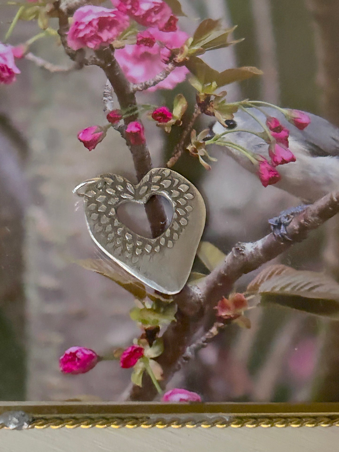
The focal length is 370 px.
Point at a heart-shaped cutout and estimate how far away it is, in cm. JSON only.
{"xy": [136, 247], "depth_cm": 8.5}
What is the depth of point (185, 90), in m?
0.086
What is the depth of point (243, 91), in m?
0.086
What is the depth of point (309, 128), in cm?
8.6
